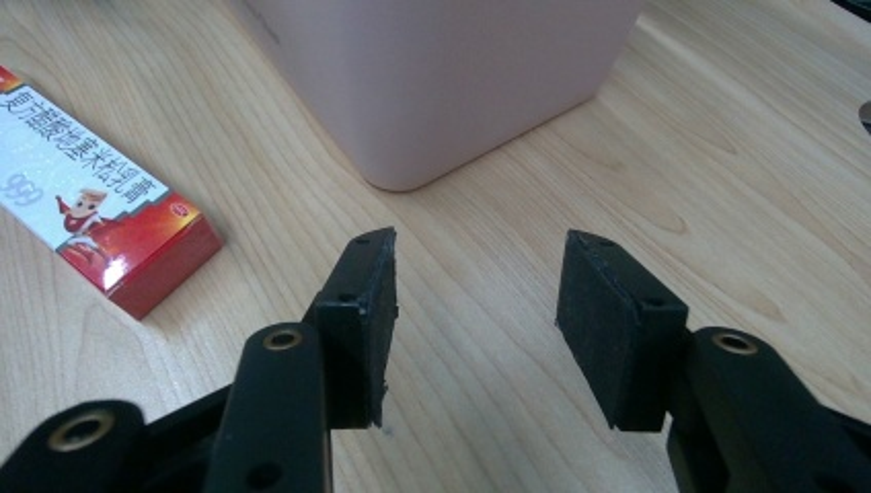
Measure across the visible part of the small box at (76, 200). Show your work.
True size ≈ 3.9 cm
Endpoints: (46, 241), (114, 151)
Size in the image = √((114 − 46)² + (241 − 151)²) = 113 px
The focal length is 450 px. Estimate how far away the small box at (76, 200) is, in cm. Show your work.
Distance = focal length × true size ÷ size in the image = 450 × 3.9 ÷ 113 = 15.5 cm
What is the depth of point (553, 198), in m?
0.20
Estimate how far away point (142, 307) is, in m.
0.15
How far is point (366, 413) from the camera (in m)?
0.08
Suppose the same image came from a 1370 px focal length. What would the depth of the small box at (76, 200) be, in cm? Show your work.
Distance = focal length × true size ÷ size in the image = 1370 × 3.9 ÷ 113 = 47.3 cm
